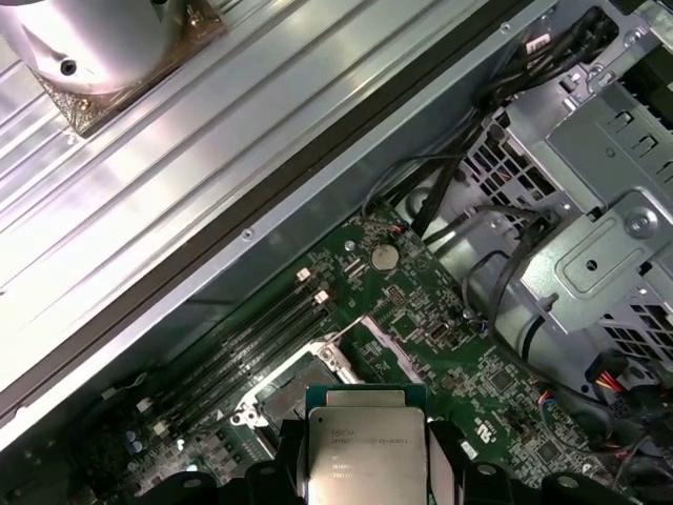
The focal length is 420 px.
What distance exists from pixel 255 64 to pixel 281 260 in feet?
0.614

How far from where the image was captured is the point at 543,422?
0.296 m

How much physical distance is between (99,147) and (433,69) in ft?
1.027

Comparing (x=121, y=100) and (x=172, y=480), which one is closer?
(x=172, y=480)

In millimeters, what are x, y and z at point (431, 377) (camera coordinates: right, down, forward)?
(71, 86, 303)

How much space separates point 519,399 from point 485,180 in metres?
0.161

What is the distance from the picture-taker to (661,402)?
21.5 centimetres

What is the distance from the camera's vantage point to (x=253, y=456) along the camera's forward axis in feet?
0.991

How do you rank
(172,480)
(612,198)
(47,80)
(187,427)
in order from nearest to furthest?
(172,480) → (612,198) → (187,427) → (47,80)

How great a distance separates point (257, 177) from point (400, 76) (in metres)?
0.203

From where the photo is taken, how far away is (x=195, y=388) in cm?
30.9

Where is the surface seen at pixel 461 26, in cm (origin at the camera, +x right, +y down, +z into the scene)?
(5.3, -9.7, 17.3)

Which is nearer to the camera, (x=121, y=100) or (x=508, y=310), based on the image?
(x=508, y=310)

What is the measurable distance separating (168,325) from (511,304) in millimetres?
245

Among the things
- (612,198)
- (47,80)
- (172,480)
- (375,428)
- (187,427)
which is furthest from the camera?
(47,80)

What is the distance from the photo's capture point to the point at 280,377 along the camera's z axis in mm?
306

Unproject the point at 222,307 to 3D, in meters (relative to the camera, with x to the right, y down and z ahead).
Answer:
(-0.077, 0.034, 0.286)

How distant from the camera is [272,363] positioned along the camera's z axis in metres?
0.308

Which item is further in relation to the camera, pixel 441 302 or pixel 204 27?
pixel 204 27

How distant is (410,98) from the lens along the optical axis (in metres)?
0.171

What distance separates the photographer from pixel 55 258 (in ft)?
1.166

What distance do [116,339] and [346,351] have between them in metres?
0.175

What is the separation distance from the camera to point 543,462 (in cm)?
29.4
